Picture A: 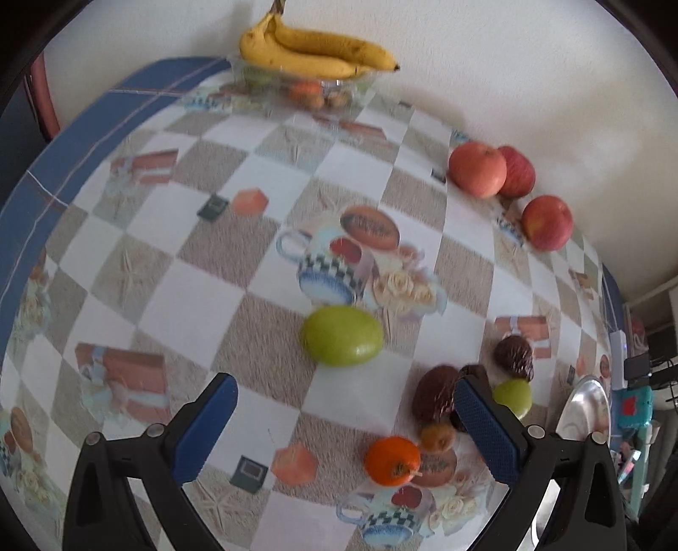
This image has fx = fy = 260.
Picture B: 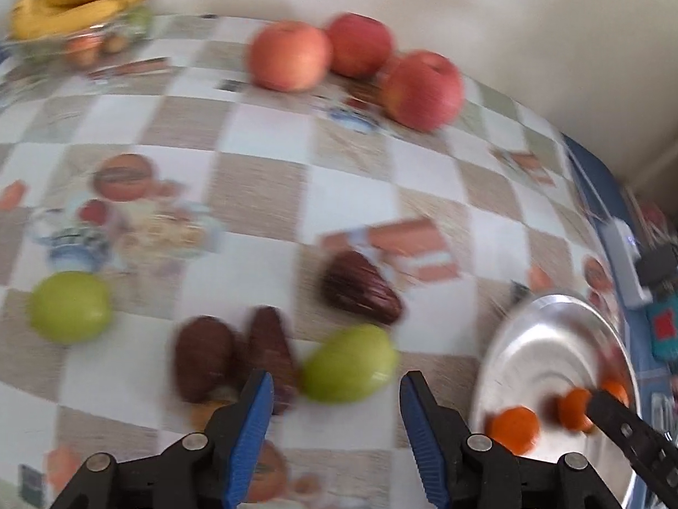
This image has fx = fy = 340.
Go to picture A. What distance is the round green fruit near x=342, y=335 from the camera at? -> Approximately 14.8 cm.
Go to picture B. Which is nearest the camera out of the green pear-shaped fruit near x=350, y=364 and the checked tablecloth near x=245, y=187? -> Should be the green pear-shaped fruit.
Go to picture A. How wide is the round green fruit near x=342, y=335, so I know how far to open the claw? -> I'd say 5.2 cm.
